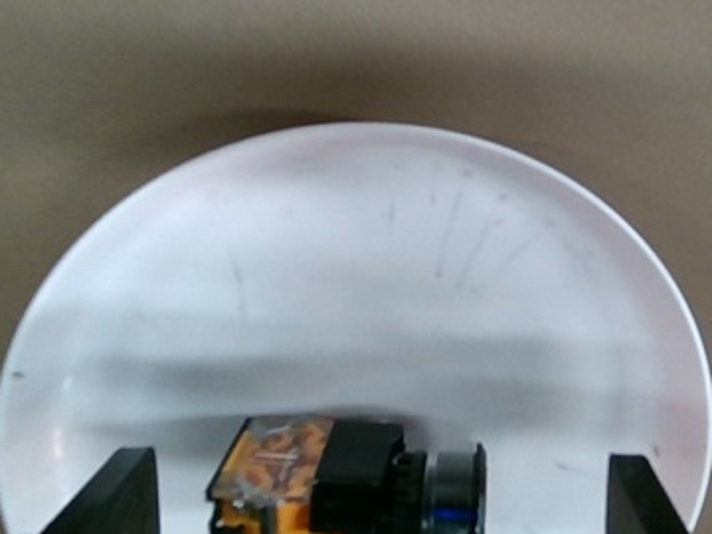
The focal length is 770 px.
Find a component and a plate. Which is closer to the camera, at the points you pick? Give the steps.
Component: at (313, 495), depth: about 18.3 cm
Plate: at (424, 277), depth: about 20.4 cm
Comparison: 18.3 < 20.4
Answer: component
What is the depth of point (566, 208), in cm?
19.4
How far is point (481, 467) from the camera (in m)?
0.19
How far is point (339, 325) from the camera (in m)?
0.21
